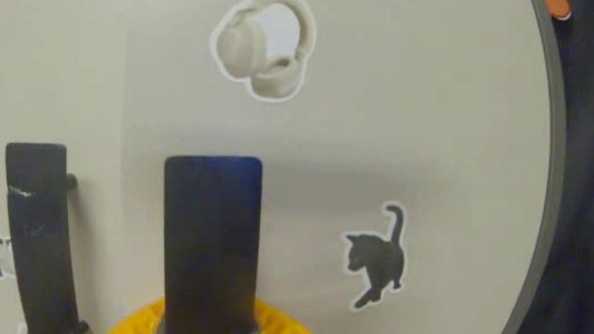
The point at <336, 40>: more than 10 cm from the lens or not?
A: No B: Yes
B: Yes
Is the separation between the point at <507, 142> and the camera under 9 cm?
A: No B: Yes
A: No
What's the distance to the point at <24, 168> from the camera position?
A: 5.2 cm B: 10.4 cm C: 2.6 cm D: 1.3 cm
B: 10.4 cm
